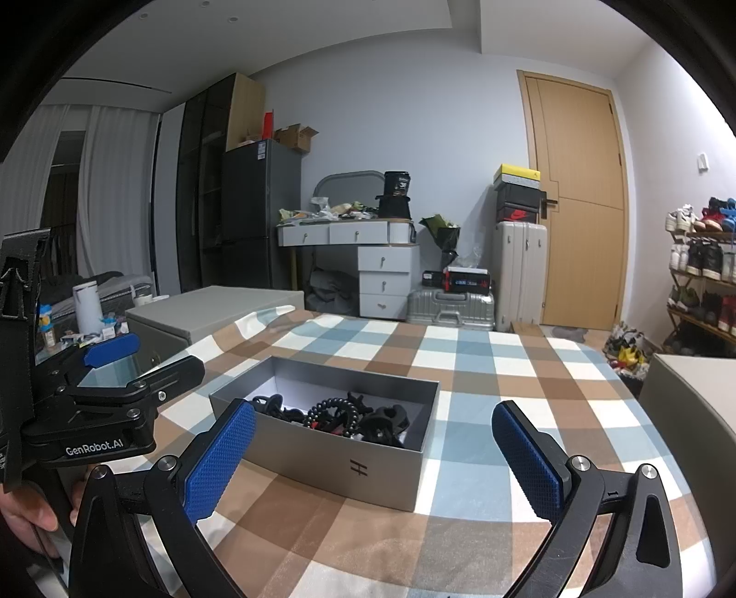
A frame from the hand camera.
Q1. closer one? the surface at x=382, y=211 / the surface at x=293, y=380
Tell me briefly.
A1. It looks like the surface at x=293, y=380 is nearer.

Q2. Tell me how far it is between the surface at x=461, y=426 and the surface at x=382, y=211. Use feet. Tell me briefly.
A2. roughly 5 ft

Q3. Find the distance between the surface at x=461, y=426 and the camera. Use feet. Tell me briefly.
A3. Roughly 1 ft from the viewpoint.

